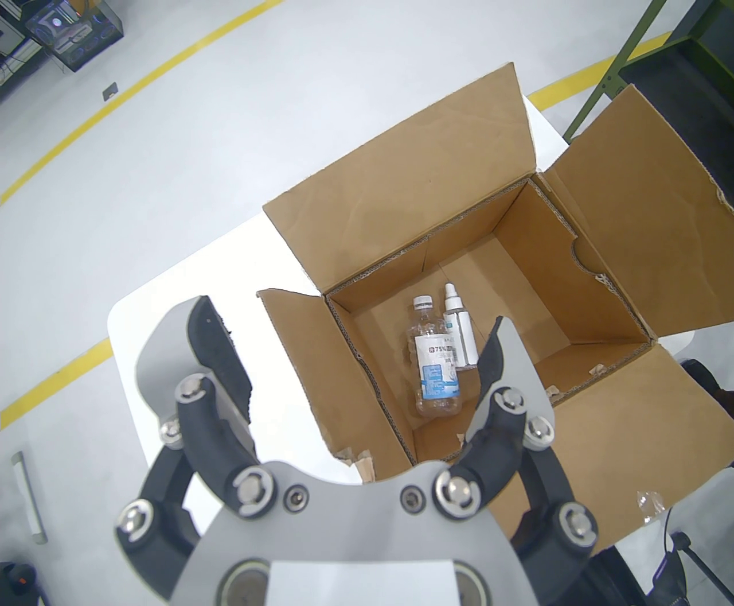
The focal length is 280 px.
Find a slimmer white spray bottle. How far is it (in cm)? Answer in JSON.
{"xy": [457, 318], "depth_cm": 42.8}
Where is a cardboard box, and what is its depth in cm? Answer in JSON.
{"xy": [600, 253], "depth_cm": 29.2}
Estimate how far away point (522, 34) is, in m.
1.231
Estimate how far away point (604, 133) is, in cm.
24.1
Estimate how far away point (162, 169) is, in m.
1.406
